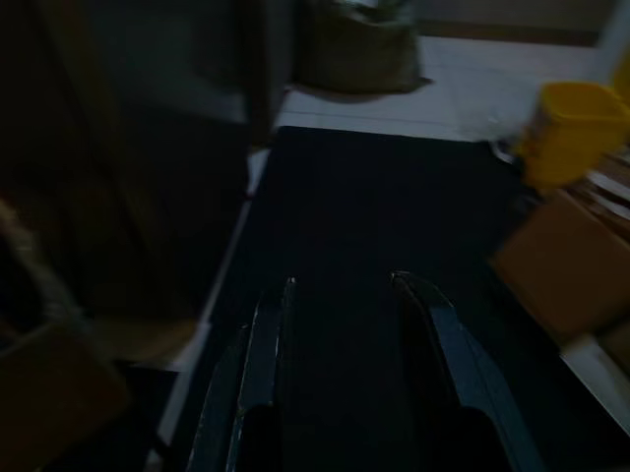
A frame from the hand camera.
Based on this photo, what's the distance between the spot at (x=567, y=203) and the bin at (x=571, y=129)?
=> 0.364 metres
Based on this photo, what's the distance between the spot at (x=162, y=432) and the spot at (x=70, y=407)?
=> 0.424 metres
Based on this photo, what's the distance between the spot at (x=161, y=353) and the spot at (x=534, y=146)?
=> 1.127 metres
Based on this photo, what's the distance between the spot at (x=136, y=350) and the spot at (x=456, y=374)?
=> 0.913 metres
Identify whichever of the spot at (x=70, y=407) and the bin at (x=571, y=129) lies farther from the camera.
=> The bin at (x=571, y=129)
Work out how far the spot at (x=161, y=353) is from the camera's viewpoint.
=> 0.848 metres
